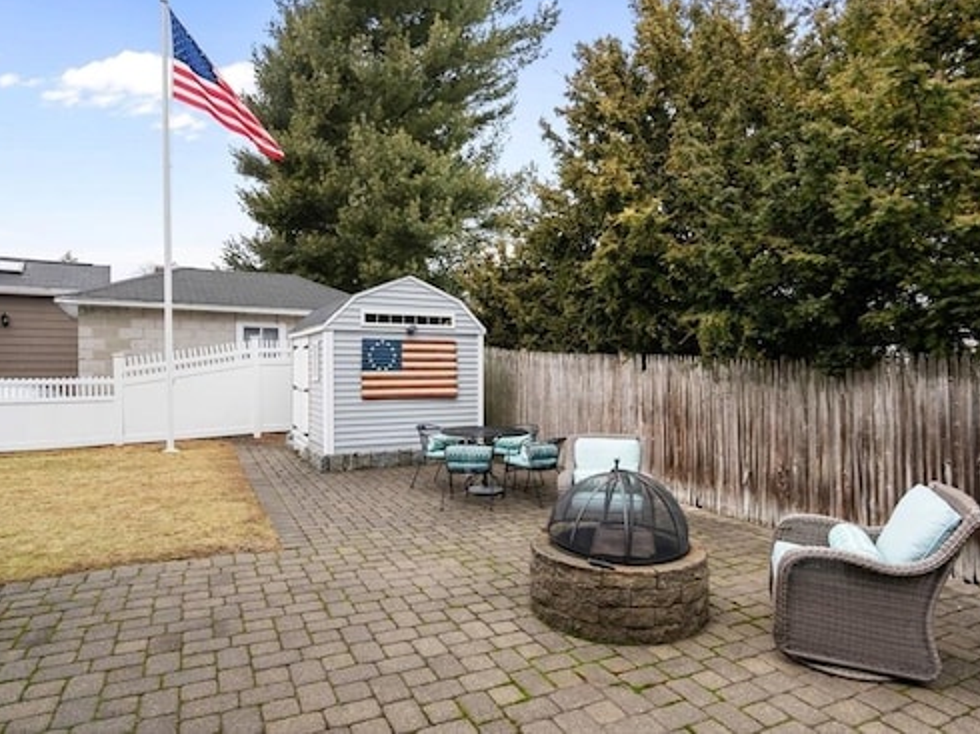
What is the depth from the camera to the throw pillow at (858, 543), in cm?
389.2
